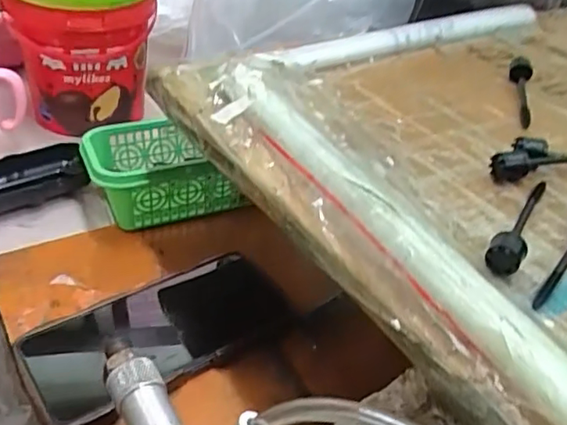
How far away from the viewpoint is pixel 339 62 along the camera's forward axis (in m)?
0.422

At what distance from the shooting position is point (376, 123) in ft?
1.193

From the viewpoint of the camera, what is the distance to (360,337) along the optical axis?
1.282ft

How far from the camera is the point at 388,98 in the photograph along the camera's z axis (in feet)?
1.284

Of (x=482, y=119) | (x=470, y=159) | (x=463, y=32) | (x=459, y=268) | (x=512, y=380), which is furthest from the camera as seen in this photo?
(x=463, y=32)

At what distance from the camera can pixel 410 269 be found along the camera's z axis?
24.2 centimetres

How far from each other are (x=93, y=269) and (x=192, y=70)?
160 millimetres

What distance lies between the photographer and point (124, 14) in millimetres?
518

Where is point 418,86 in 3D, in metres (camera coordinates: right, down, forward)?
(0.091, -0.085, 0.406)

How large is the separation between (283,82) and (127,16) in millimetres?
223

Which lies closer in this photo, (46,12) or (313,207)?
(313,207)

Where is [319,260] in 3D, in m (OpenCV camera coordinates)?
(0.016, 0.022, 0.270)

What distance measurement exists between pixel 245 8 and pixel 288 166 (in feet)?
1.292

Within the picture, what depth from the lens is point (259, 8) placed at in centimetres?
65.6

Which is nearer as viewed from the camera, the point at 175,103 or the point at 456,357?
the point at 456,357

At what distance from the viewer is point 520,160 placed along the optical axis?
0.316m

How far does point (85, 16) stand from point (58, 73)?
6.2 centimetres

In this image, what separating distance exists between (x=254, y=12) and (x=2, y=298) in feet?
1.348

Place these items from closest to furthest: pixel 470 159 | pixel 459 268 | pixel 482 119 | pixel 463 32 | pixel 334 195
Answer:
pixel 459 268 < pixel 334 195 < pixel 470 159 < pixel 482 119 < pixel 463 32

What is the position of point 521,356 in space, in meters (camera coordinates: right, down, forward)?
(0.080, 0.048, 0.202)

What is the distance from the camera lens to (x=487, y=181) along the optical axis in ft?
1.051

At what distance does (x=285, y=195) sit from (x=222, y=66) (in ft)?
0.398

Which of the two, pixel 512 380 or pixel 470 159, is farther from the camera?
pixel 470 159
